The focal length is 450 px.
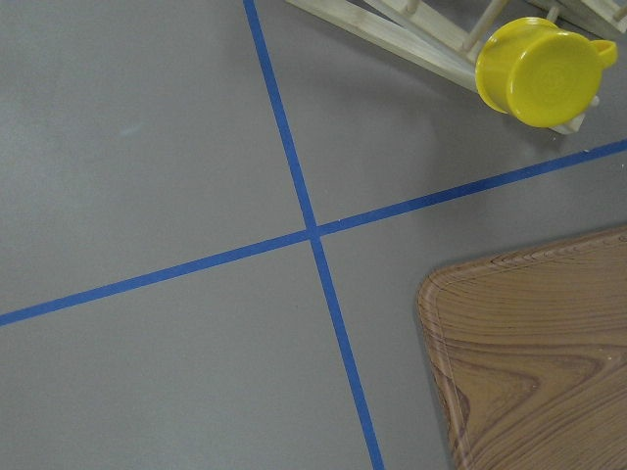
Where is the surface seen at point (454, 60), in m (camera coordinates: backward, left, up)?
(-0.398, -0.123, 0.155)

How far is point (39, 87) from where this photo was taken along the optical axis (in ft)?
1.465

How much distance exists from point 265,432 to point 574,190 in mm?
369

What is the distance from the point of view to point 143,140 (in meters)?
0.441

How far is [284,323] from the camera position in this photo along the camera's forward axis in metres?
0.431

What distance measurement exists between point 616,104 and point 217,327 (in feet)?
1.423

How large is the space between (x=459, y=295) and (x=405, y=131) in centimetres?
16.2

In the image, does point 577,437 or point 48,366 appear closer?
point 577,437

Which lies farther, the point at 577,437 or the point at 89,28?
the point at 89,28

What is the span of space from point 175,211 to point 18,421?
0.253 meters

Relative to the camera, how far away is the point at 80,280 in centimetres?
43.8

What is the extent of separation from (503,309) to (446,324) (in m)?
0.053

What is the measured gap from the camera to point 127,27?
0.446 metres

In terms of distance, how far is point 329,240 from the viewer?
1.419 feet

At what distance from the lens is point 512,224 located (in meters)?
0.427

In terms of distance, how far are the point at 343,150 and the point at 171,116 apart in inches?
6.68

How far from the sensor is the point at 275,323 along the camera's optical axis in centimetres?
43.1

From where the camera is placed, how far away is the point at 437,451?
42.1 centimetres

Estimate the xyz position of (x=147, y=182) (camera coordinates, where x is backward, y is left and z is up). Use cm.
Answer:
(-44.0, 16.1, 5.3)

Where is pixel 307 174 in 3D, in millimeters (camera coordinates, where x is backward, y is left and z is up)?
(-435, 6, 60)
